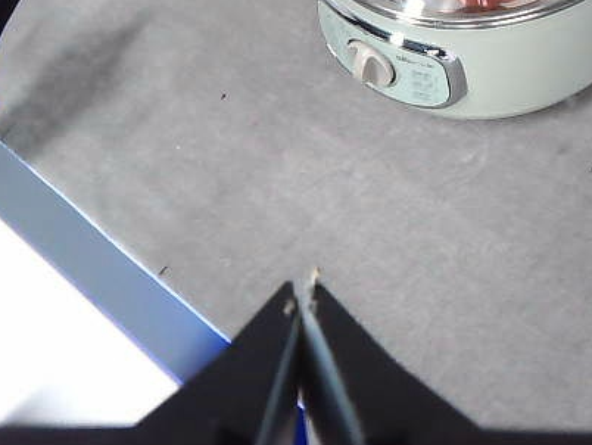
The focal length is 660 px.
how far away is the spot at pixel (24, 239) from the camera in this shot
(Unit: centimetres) 57.5 centimetres
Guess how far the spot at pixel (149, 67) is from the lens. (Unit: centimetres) 60.4 centimetres
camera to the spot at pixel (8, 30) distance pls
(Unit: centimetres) 66.4 centimetres
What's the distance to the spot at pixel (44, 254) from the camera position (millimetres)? 566 millimetres
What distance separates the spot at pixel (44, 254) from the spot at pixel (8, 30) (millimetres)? 255 millimetres
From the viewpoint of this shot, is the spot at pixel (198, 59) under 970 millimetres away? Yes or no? Yes
